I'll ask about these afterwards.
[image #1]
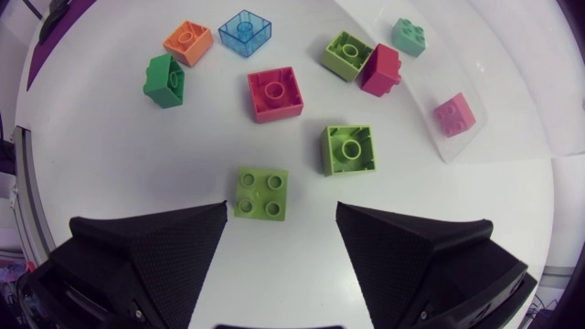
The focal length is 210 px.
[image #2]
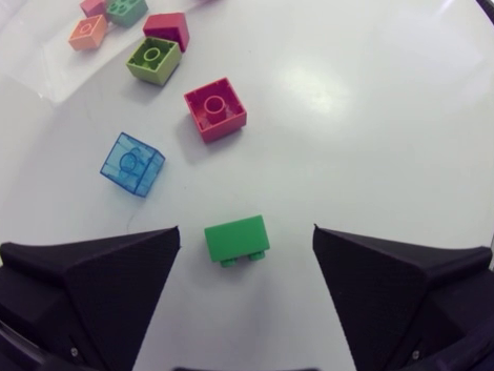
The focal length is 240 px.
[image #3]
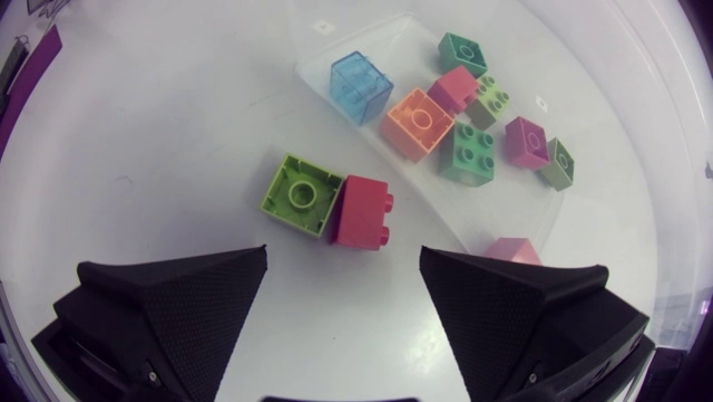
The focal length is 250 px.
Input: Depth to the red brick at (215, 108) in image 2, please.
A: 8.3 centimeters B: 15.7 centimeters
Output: B
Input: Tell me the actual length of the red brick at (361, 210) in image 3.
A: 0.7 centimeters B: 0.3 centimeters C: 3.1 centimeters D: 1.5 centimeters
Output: C
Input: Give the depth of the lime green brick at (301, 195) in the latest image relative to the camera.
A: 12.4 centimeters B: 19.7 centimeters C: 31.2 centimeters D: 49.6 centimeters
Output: A
